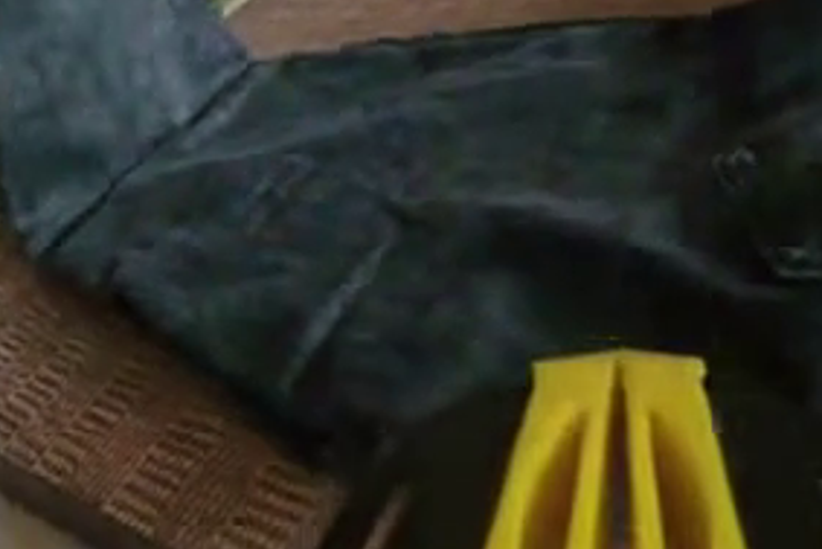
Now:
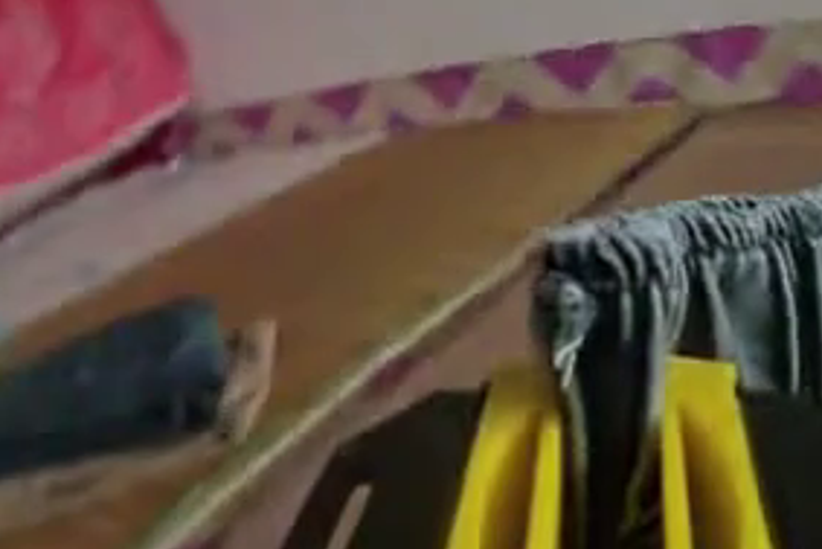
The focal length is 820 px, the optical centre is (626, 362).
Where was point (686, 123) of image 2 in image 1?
out of view
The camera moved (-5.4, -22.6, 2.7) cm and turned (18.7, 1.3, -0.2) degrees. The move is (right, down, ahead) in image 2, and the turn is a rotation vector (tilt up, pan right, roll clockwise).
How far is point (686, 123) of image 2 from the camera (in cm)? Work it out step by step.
In image 1: out of view, so can't triangulate
Estimated depth ≈ 192.5 cm
